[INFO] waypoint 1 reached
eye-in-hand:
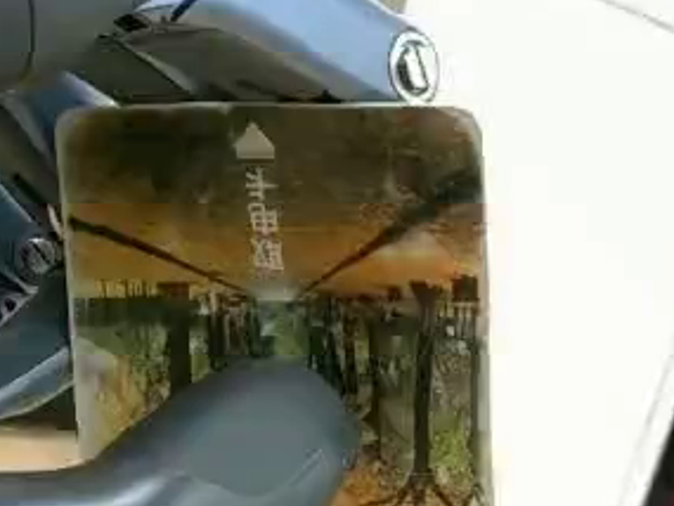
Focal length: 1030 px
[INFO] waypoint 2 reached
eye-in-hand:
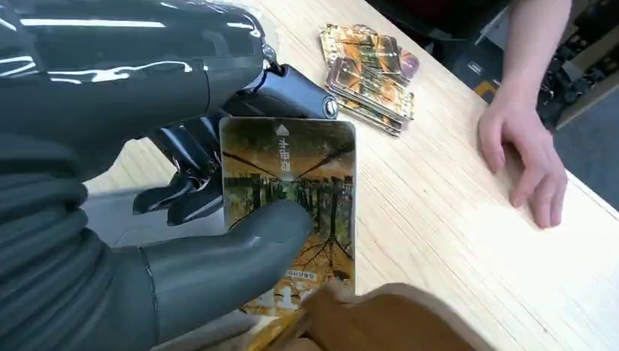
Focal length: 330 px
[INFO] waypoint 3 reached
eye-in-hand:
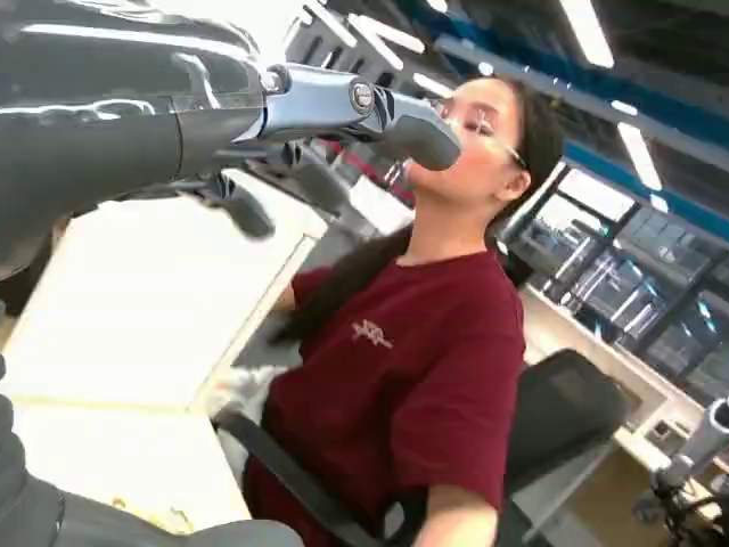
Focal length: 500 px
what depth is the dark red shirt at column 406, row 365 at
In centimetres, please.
61.3
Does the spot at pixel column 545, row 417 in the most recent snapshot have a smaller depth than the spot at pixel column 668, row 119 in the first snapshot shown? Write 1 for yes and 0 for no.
0
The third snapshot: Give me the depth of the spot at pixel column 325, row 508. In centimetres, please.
61.8
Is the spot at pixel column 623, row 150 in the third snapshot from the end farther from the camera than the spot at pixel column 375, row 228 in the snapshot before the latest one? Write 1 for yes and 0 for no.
1
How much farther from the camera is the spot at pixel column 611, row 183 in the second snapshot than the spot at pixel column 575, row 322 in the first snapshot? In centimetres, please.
160.2
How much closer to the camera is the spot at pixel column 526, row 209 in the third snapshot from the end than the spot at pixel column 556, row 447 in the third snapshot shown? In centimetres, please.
21.4
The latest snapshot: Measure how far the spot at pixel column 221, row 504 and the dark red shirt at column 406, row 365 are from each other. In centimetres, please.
26.8
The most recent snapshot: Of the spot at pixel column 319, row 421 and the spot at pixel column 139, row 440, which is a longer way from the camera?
spot at pixel column 319, row 421
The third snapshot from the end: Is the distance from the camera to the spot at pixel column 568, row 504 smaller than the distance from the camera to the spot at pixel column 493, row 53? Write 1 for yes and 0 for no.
0
